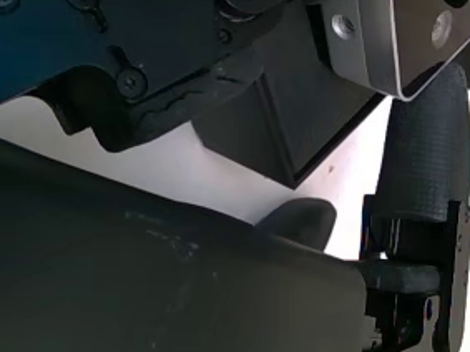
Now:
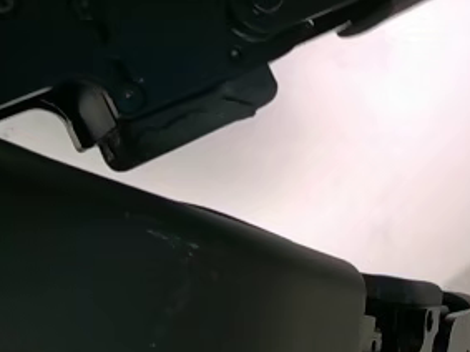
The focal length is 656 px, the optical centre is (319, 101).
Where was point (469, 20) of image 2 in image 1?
out of view
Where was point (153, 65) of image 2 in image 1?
on the gripper
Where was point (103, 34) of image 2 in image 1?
on the gripper
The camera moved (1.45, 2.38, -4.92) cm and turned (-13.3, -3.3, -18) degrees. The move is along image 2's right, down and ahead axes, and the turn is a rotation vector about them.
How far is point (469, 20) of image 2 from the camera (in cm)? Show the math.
In image 1: out of view, so can't triangulate
Estimated depth ≈ 35.0 cm
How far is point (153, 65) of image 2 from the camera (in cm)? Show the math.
In image 1: it moves with the camera, so can't triangulate
Estimated depth ≈ 8.3 cm
